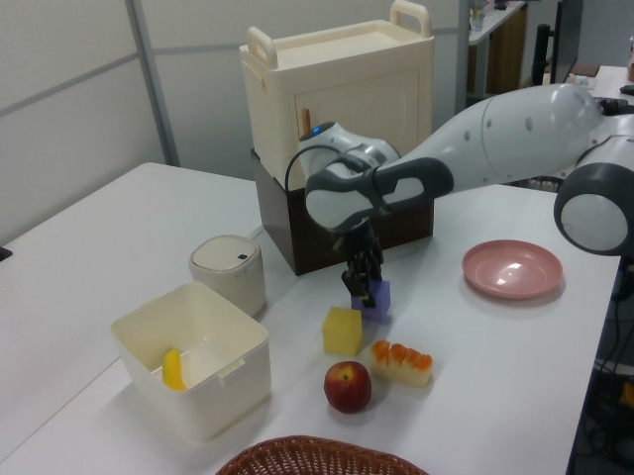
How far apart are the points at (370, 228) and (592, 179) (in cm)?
49.3
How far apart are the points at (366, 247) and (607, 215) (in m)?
0.503
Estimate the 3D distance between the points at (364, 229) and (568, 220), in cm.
45.0
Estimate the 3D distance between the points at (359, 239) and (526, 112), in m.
0.428
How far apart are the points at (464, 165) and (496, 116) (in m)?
0.073
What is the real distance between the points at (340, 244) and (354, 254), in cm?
3.0
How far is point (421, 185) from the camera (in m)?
0.782
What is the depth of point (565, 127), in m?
0.665
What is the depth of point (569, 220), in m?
0.643
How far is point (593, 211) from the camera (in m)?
0.616
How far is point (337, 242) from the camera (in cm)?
107.2
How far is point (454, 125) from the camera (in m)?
0.766
